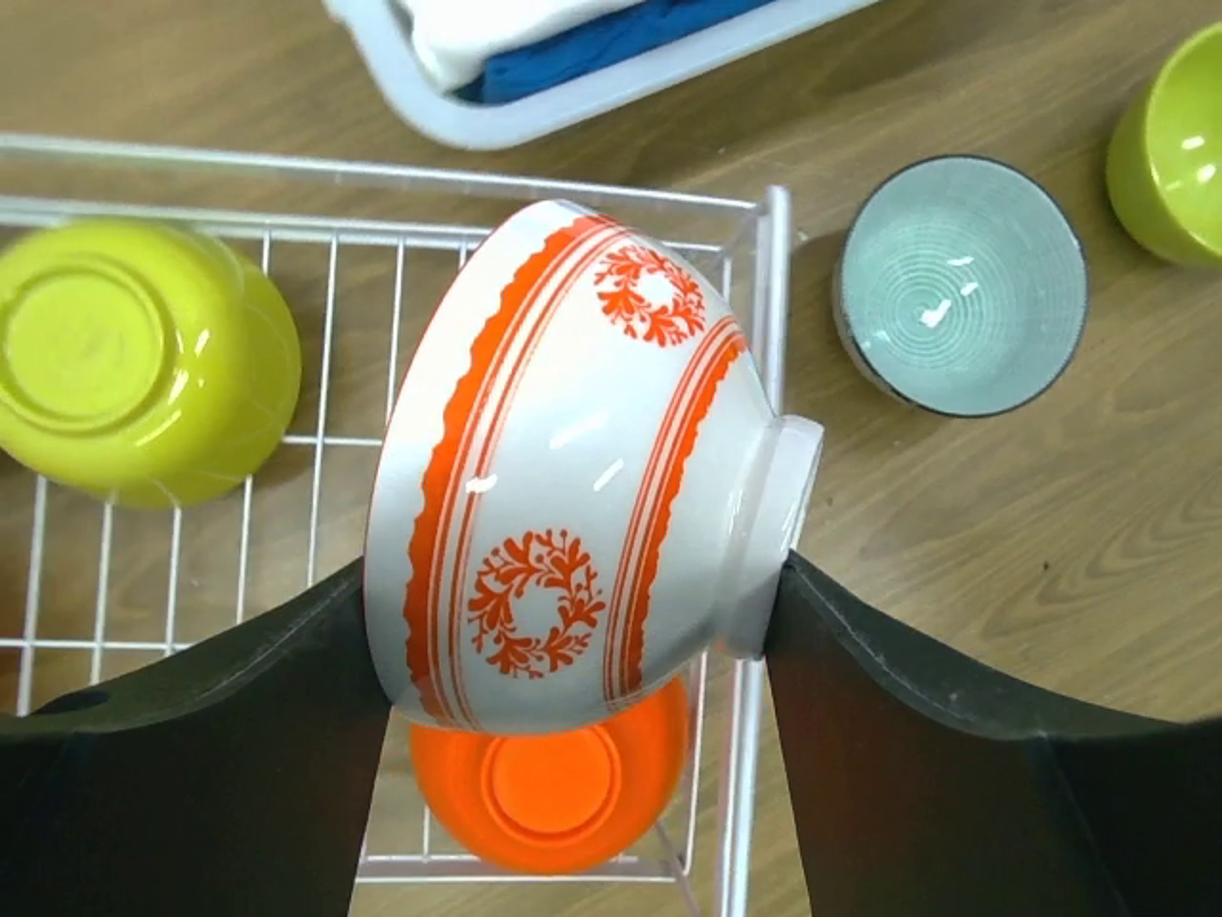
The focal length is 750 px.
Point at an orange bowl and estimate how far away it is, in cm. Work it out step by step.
Location: (562, 801)
Endpoints: (433, 809), (683, 765)
Apparent span = √((683 − 433)² + (809 − 765)²) = 254 px
Real span ≈ 9.1 cm
Distance from the camera = focal length × real span / apparent span = 750 × 9.1 / 254 = 26.9 cm
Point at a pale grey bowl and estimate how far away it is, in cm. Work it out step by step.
Location: (961, 277)
Endpoints: (929, 409), (999, 163)
Apparent span = √((999 − 929)² + (409 − 163)²) = 256 px
Real span ≈ 10.9 cm
Distance from the camera = focal length × real span / apparent span = 750 × 10.9 / 256 = 31.9 cm
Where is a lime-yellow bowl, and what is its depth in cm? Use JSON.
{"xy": [149, 348], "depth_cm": 24.8}
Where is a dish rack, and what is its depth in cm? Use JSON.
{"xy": [73, 535], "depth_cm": 33.4}
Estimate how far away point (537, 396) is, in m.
0.11
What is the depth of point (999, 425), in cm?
37.7
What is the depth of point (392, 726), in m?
0.34
